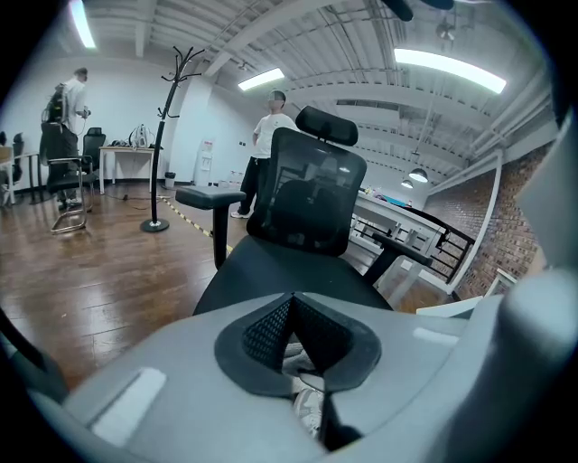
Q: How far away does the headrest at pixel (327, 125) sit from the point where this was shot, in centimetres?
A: About 64.4 cm.
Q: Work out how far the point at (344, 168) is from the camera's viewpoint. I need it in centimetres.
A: About 63.8 cm.
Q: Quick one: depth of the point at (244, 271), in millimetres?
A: About 316 mm.
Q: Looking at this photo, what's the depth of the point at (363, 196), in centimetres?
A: About 69.5 cm.
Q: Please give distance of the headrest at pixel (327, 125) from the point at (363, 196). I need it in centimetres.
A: About 45.2 cm.
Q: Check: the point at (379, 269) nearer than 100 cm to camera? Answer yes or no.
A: Yes.
